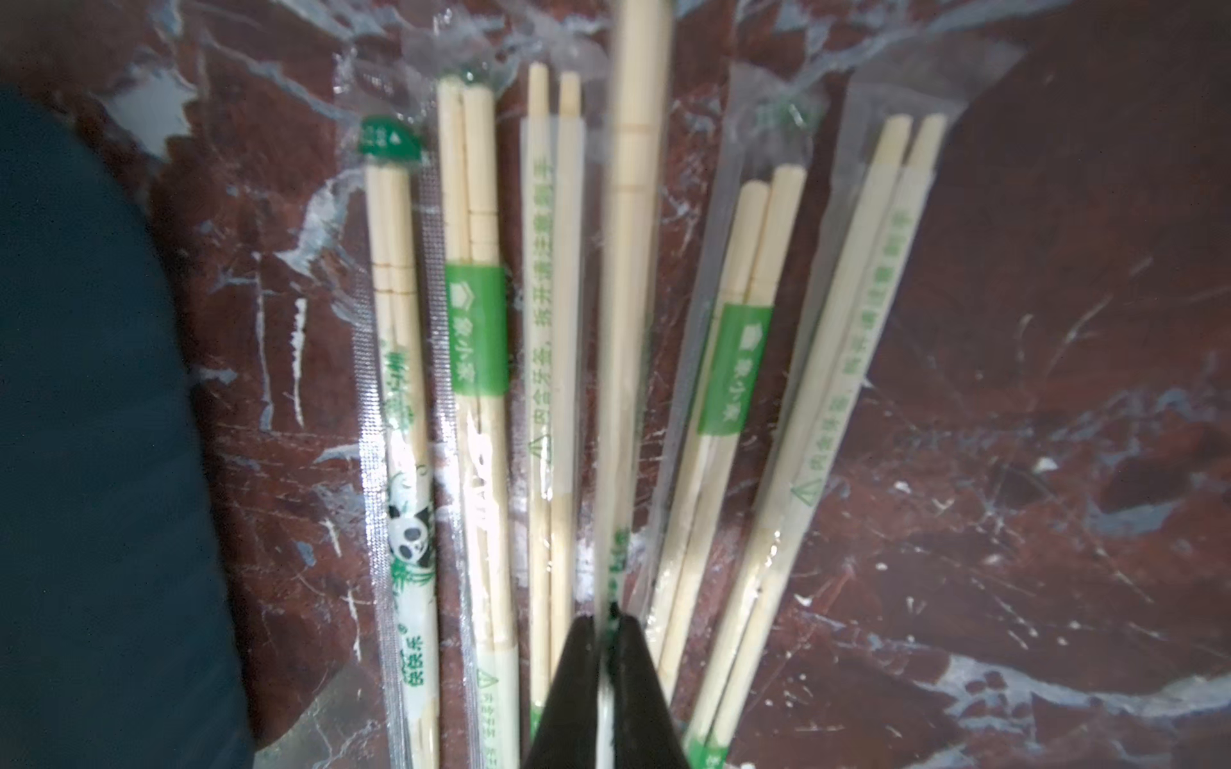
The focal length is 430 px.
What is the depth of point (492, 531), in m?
0.112
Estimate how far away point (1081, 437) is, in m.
0.095
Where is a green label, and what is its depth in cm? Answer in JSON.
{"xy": [472, 281], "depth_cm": 9.0}
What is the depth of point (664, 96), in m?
0.080
